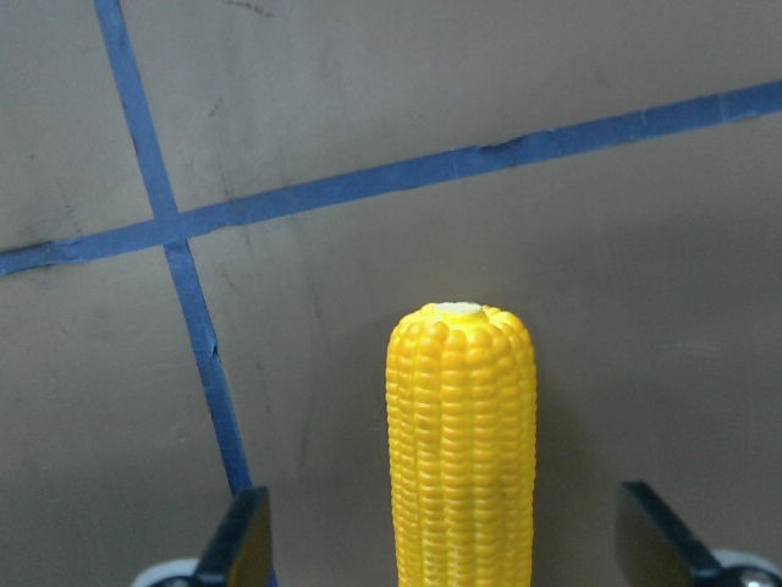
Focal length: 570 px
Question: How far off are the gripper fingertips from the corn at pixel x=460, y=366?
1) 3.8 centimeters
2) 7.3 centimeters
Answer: 1

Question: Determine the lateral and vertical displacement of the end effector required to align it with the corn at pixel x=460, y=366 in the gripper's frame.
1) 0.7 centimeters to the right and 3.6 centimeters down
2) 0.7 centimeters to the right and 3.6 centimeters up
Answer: 2

